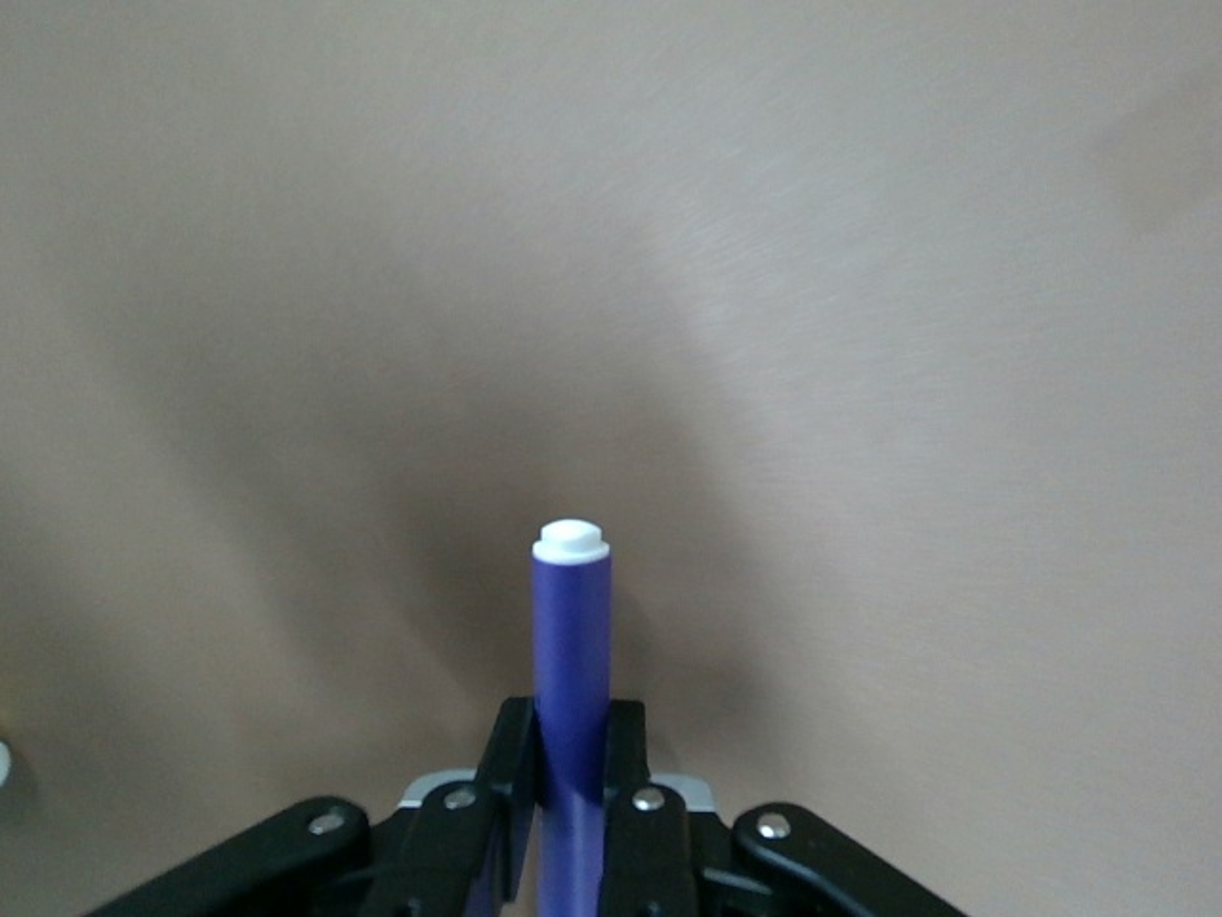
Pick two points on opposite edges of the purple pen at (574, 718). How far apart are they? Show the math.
Physical span ≈ 1.4 cm
Edge pixels: (537, 718), (608, 718)
Apparent span = 608 - 537 = 71 px
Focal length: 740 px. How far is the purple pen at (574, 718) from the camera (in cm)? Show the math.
Depth = focal length × physical span / apparent span = 740 × 1.4 / 71 = 14.6 cm
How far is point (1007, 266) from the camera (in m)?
0.153
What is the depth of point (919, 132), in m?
0.151
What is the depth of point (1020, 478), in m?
0.159
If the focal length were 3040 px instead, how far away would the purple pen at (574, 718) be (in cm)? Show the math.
Depth = focal length × physical span / apparent span = 3040 × 1.4 / 71 = 59.9 cm
